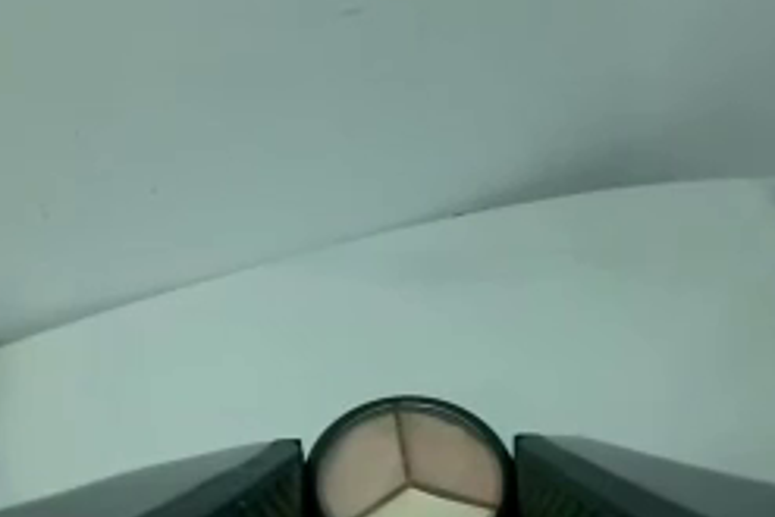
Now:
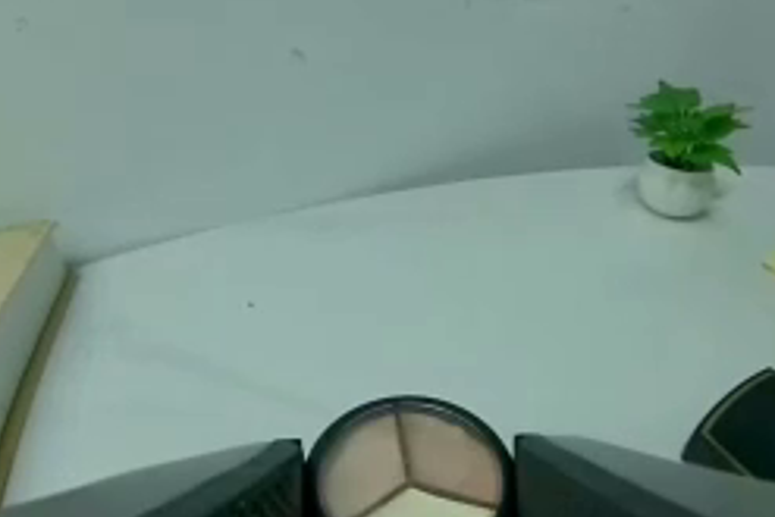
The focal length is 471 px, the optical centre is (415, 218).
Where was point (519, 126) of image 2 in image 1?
[631, 120]
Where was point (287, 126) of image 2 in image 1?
[356, 96]
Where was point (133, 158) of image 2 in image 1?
[64, 144]
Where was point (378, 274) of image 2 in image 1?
[570, 374]
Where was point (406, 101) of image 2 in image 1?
[524, 72]
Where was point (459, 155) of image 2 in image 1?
[570, 155]
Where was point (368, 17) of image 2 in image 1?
out of view
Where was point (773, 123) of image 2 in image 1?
out of view
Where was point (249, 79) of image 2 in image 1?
[301, 2]
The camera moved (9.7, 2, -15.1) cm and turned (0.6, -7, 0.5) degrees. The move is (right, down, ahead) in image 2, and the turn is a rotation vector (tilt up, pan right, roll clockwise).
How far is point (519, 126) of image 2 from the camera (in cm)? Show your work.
Same point in image 1: (631, 120)
Lens distortion: too large to triangulate
Depth by eye ≈ 46.2 cm
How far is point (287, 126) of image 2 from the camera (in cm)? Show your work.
Same point in image 1: (356, 96)
Lens distortion: small
Without the rotation = (356, 96) rotated by (-0.6, 7, -0.5) degrees = (413, 102)
Shift in x = 413 − 287 = 126 px
Pixels from centre = 413 − 415 = -2 px
Depth = (focal length × move right − pixels from centre × move ahead) / shift = (471 × 9.7 − (-2) × (-15.1)) / 126 = (4568.7 − 30.2) / 126 = 4538.5 / 126 = 36.0 cm
